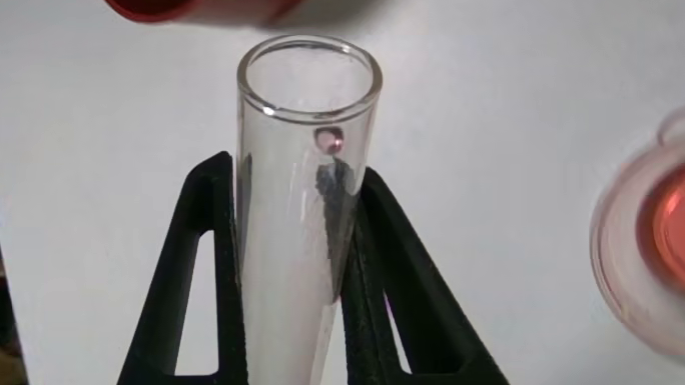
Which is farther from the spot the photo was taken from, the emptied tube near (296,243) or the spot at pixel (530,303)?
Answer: spot at pixel (530,303)
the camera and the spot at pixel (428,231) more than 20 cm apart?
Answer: yes
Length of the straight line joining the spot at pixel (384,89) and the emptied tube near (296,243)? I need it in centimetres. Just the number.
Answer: 22.8
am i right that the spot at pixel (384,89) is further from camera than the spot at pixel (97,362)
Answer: no
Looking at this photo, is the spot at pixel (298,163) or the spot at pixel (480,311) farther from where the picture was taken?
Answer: spot at pixel (480,311)
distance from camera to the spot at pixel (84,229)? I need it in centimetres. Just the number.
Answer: 42.3
